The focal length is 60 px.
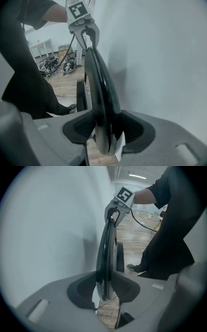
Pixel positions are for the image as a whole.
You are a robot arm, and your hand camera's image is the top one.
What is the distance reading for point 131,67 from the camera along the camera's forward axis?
0.179 meters

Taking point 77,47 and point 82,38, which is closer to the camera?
point 82,38

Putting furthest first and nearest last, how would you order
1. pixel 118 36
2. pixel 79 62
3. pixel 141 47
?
pixel 79 62 > pixel 118 36 > pixel 141 47

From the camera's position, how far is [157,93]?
0.101 m

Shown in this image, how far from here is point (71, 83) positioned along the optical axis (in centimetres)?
126.2

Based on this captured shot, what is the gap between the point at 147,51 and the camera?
0.110 metres

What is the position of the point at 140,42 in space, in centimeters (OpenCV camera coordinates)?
(10.6, -11.9, 12.3)

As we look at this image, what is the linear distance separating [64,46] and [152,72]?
9.080 feet

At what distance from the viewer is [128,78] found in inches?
8.03

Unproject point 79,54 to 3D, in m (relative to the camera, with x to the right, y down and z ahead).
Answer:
(-0.642, -0.735, 1.348)

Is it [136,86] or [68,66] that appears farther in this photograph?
[68,66]

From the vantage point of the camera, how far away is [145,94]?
135 millimetres

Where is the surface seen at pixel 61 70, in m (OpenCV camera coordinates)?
(-1.239, -0.354, 1.450)

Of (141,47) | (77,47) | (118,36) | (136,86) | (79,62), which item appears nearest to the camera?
(141,47)

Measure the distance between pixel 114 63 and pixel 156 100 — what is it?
10.06 inches

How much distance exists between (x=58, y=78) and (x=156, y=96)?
1.770 meters

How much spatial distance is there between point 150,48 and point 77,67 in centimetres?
177.3

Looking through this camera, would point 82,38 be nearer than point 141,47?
No

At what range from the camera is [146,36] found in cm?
10.1

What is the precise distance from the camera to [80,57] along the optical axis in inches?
56.09

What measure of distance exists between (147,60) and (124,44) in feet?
0.419

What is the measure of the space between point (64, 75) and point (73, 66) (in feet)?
1.068

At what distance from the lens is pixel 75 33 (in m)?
0.165
